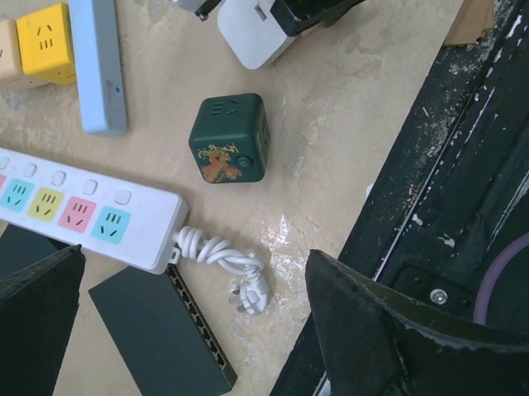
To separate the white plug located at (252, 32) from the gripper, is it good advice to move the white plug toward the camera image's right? yes
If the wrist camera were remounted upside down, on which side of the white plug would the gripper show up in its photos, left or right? right
